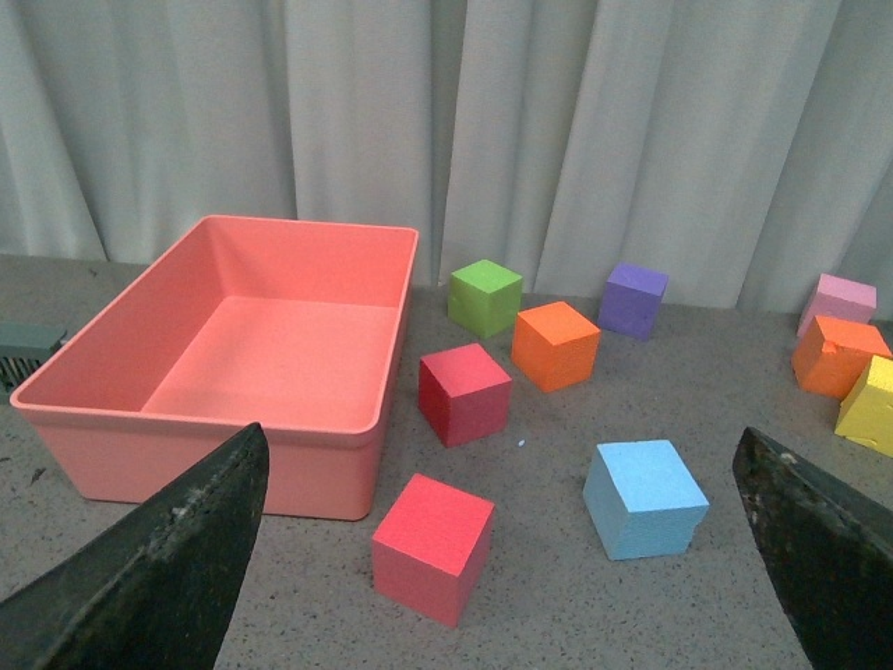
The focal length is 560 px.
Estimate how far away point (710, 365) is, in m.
0.63
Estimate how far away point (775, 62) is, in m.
0.57
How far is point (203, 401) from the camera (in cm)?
52.1
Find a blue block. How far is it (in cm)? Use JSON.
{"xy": [646, 503], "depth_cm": 37.7}
